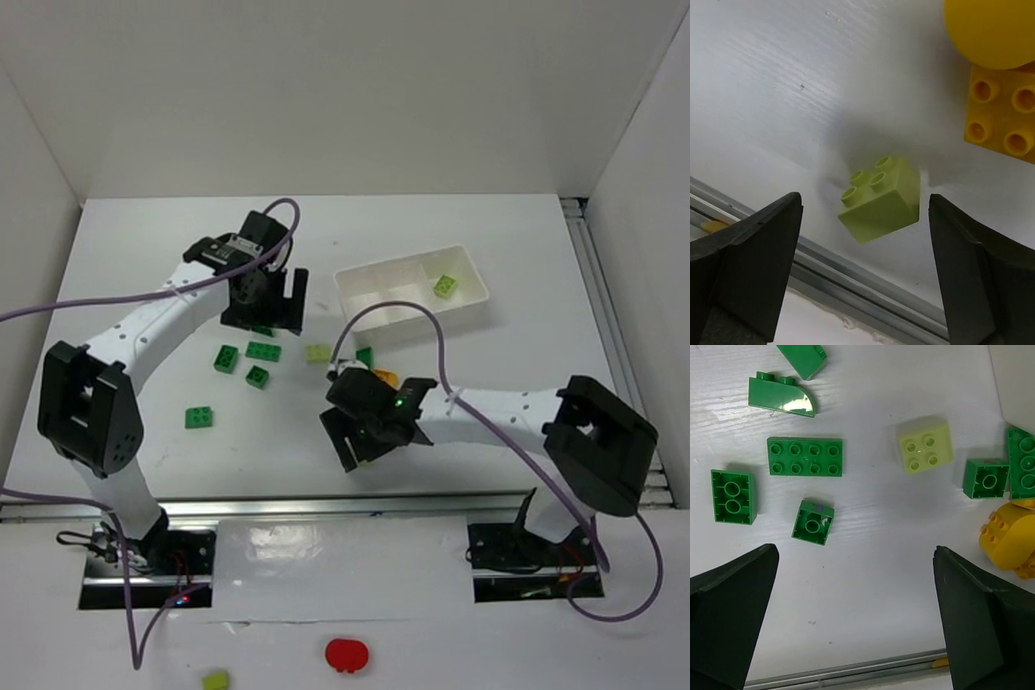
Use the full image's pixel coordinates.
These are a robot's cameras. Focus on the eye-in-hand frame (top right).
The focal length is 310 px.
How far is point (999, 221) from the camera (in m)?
0.16
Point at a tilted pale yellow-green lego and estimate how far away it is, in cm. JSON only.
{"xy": [881, 196], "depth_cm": 12.7}
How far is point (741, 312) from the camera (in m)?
0.09
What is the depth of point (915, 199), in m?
0.14
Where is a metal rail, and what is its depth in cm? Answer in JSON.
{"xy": [853, 288], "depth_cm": 20.3}
